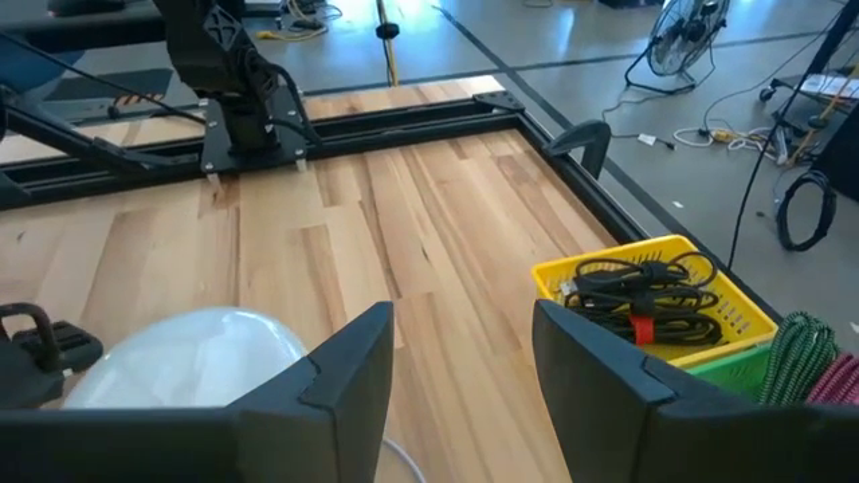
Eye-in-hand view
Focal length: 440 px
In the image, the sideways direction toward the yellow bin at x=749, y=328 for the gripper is right.
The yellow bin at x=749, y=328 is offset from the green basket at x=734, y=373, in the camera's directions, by 3 cm right, 3 cm up and 3 cm forward.
